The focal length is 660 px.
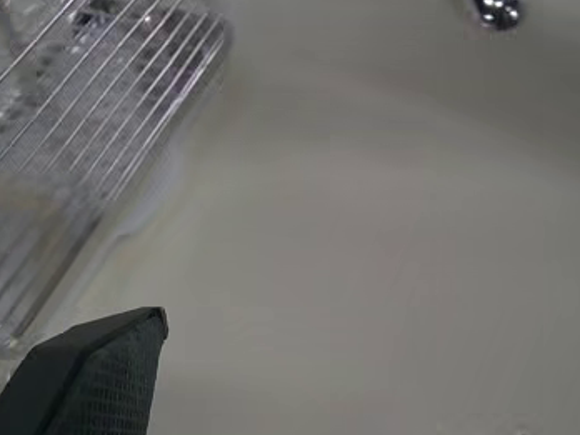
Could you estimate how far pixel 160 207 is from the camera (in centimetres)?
30.9

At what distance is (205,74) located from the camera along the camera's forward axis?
0.351 metres

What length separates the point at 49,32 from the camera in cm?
22.8

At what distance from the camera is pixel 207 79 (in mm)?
354

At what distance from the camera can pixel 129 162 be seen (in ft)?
1.026

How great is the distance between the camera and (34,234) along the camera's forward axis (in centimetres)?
27.0

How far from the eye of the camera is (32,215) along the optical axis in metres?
0.265

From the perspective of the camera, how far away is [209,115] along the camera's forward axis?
34.3 cm

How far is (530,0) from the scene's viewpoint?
39.7cm
